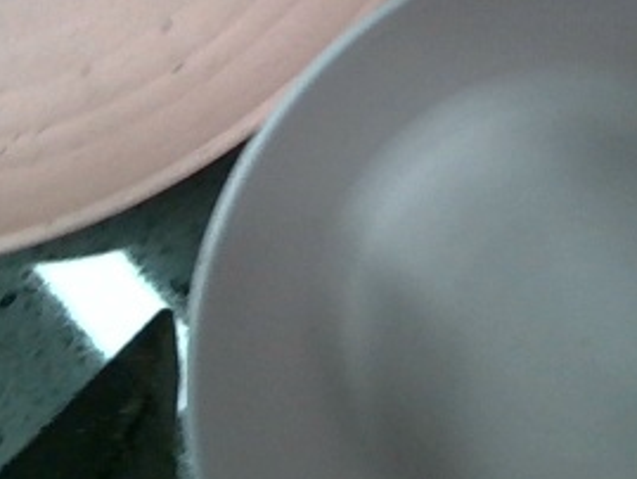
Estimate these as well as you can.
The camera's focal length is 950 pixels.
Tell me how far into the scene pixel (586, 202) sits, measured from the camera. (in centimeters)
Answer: 16.2 centimeters
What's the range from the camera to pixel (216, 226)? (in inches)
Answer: 4.8 inches
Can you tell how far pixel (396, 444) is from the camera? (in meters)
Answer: 0.166 meters
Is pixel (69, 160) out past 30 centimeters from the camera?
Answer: no
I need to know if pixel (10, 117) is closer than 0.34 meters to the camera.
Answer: yes
